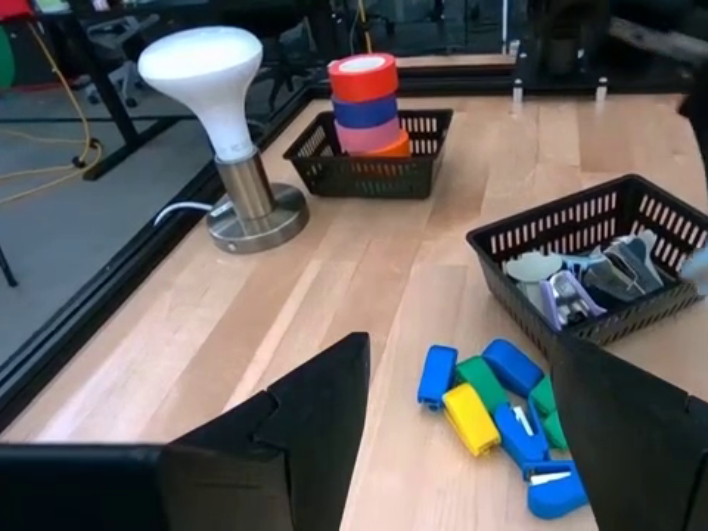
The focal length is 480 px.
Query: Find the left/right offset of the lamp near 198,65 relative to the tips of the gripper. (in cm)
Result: Left 17.2 centimetres
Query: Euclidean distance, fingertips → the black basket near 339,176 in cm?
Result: 39.4 centimetres
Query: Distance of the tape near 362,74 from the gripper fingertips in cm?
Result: 36.9 centimetres
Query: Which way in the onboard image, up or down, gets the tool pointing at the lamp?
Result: Up
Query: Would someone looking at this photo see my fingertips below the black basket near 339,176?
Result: Yes
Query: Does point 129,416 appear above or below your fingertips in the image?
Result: Below
